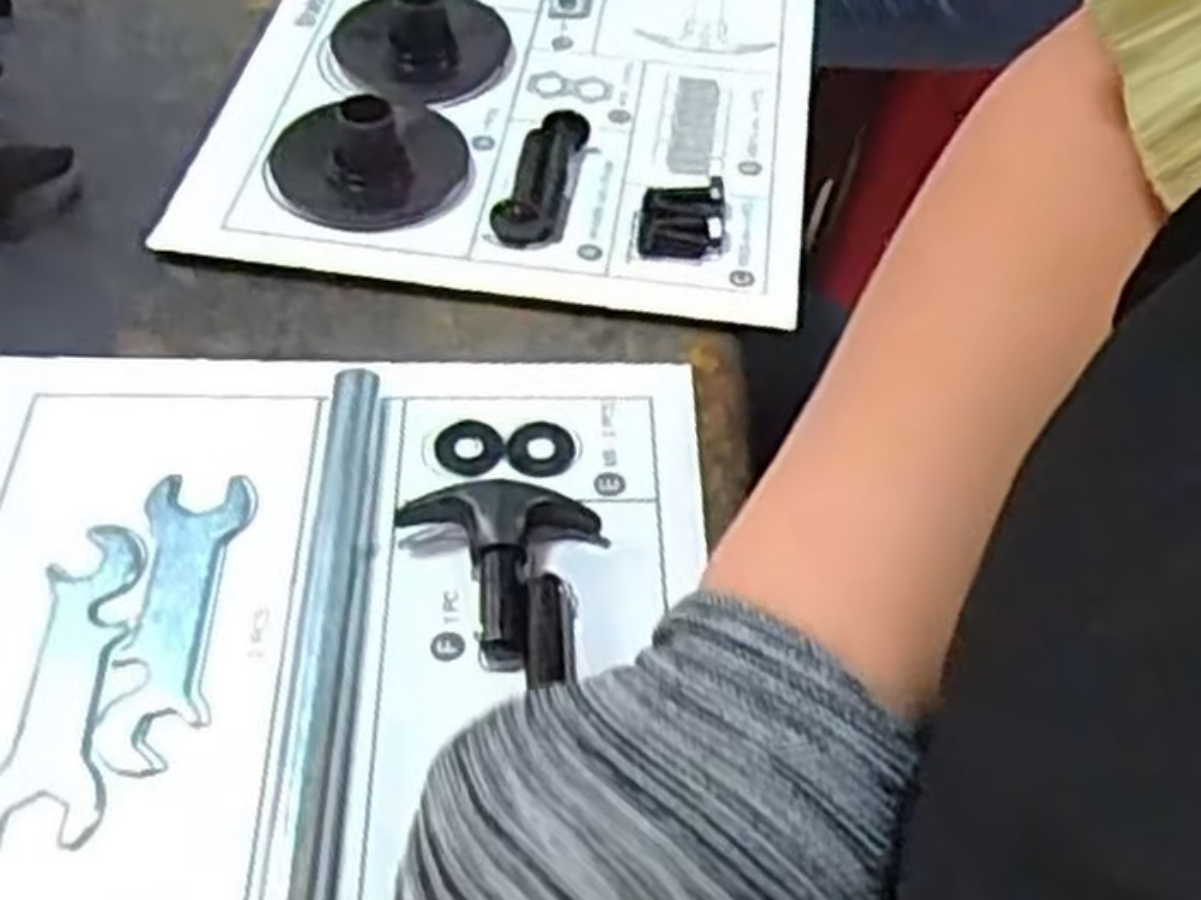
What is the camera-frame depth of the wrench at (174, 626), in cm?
37.5
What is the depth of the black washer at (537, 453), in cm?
42.3
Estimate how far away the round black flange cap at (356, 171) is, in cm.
49.8
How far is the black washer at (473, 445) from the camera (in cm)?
41.9
